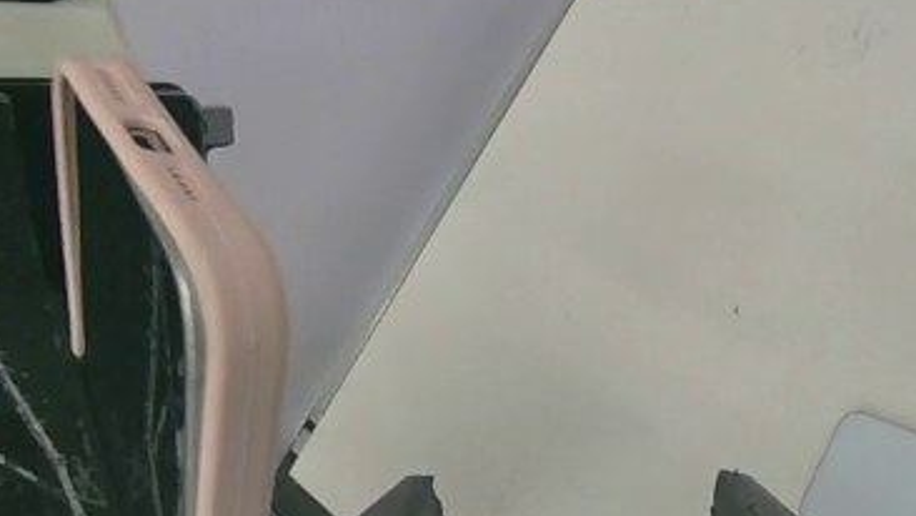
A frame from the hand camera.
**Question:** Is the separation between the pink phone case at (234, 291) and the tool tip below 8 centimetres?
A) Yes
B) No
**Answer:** A) Yes

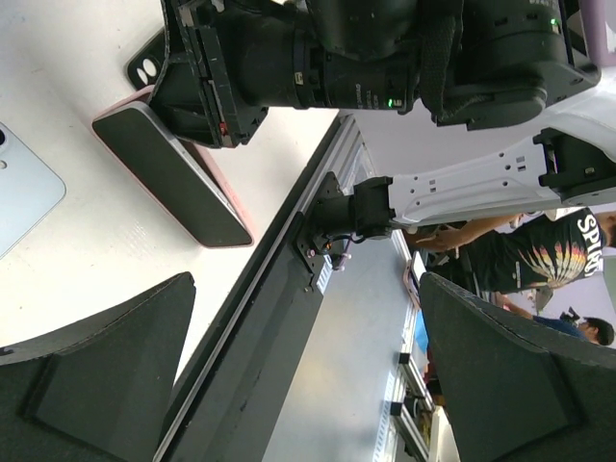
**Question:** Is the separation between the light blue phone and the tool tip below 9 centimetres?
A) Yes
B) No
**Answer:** B) No

